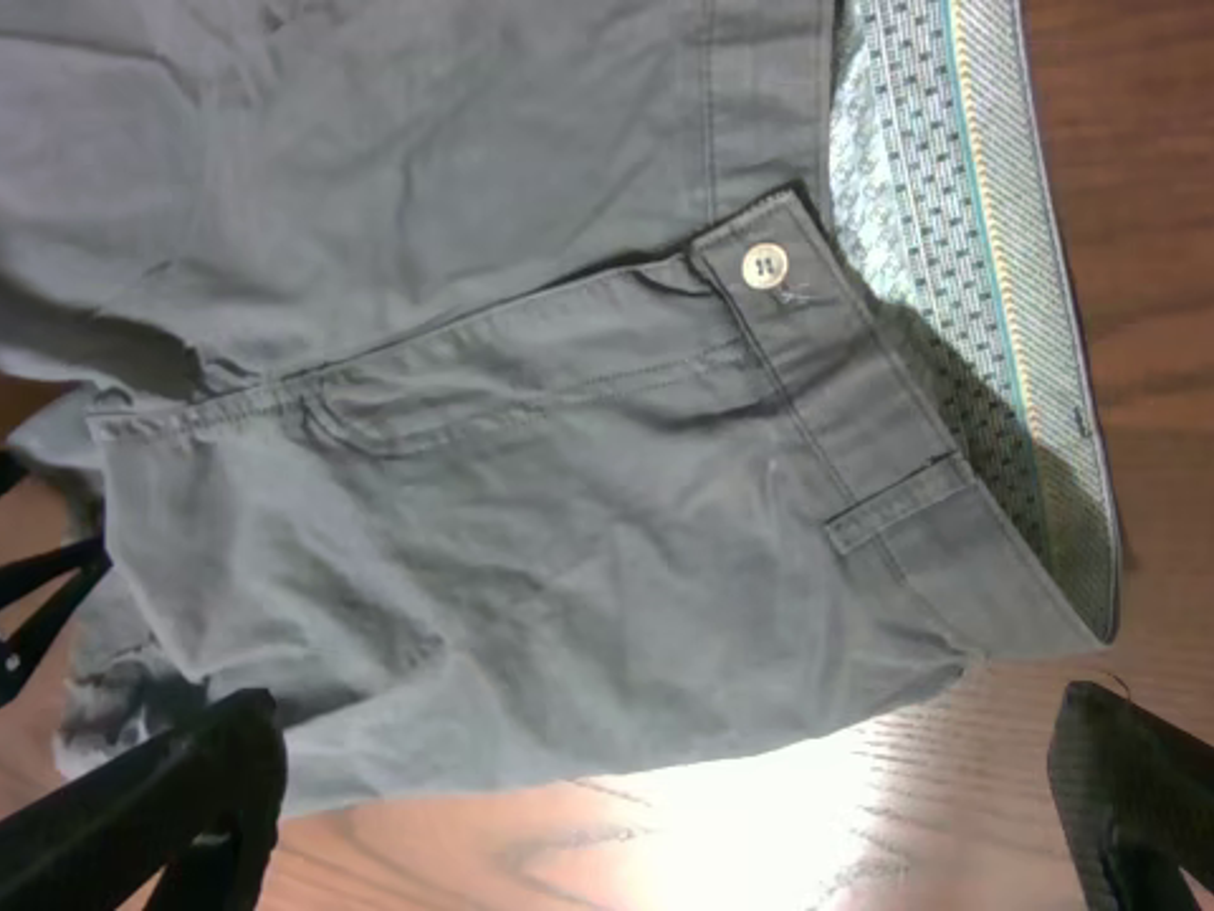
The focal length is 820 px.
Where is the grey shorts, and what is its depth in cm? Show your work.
Position in the image: (598, 535)
Opposite edges: (508, 301), (659, 765)
Apparent size = sqrt((659 - 508)^2 + (765 - 301)^2) = 488 px
Actual size ≈ 19.3 cm
Depth = focal length * actual size / apparent size = 820 * 19.3 / 488 = 32.4 cm
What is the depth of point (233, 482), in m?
0.359
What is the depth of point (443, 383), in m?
0.325
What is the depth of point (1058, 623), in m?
0.263
